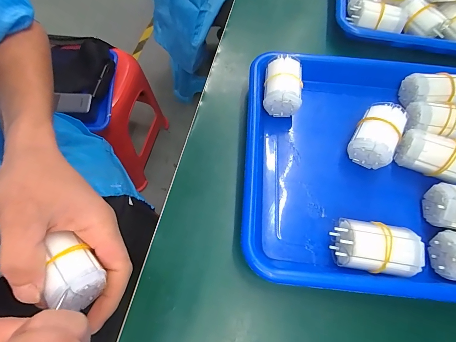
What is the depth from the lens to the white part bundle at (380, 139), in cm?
28.3
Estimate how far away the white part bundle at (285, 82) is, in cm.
30.9
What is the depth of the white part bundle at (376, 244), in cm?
23.3
